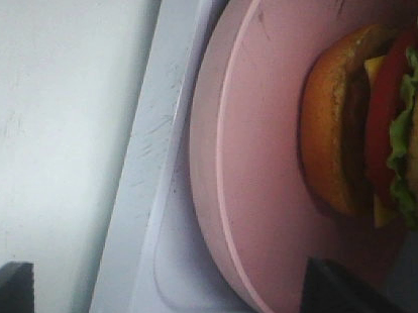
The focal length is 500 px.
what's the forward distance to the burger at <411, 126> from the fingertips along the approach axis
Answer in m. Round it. Roughly 0.11m.
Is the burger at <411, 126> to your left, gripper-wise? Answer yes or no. No.
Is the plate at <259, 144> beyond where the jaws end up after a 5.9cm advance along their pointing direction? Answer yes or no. Yes.
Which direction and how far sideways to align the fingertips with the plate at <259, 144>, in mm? Right by 50mm.
